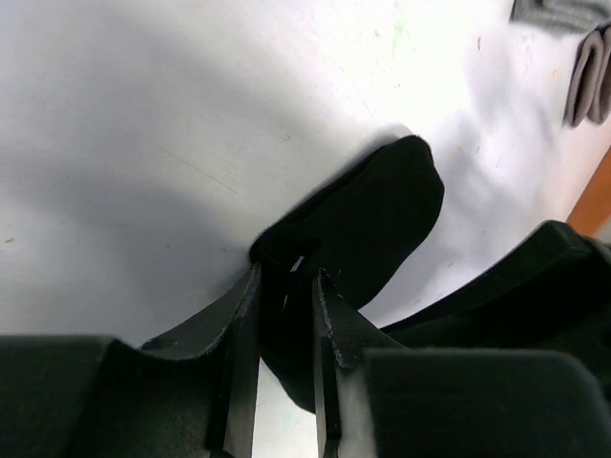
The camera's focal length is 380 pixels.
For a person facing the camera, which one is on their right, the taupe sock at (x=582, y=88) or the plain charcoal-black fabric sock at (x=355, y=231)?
the plain charcoal-black fabric sock

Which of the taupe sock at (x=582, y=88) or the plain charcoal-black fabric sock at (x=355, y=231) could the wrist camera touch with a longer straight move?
the taupe sock

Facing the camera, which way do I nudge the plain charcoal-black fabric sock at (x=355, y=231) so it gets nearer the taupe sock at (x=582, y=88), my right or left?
left

